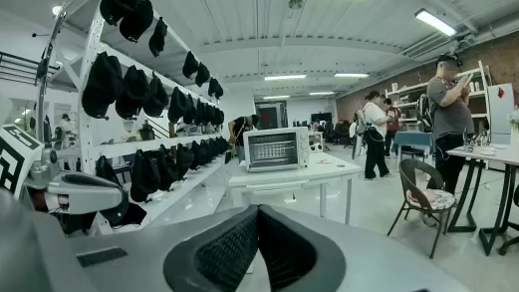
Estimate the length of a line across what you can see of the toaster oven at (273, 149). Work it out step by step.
Actual size ≈ 40.9 cm
Opposite edges: (245, 152), (308, 146)
Apparent size = √((308 - 245)² + (152 - 146)²) = 63 px
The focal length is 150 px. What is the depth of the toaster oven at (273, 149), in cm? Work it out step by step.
Distance = focal length × actual size / apparent size = 150 × 40.9 / 63 = 97.4 cm
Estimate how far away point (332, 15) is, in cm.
208.7
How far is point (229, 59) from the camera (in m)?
3.632
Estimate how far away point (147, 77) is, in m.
0.730
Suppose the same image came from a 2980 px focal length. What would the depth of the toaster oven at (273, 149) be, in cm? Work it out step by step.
Distance = focal length × actual size / apparent size = 2980 × 40.9 / 63 = 1934.6 cm
